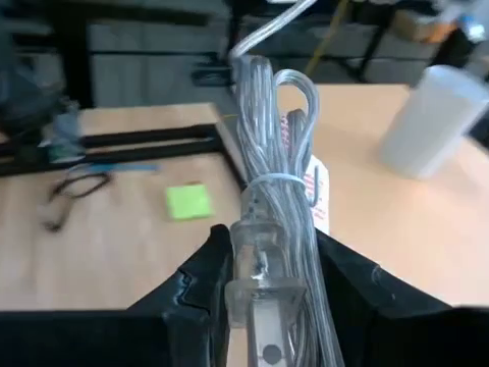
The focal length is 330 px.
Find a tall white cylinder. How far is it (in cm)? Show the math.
Position in the image: (431, 120)
Edge pixels: (404, 103), (460, 140)
Size in the image = √((460 - 404)² + (140 - 103)²) = 67 px
Physical size ≈ 15.6 cm
Distance from the camera = focal length · physical size / size in the image = 330 · 15.6 / 67 = 76.8 cm
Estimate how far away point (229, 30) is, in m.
2.45
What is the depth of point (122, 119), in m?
0.75
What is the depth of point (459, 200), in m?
0.83
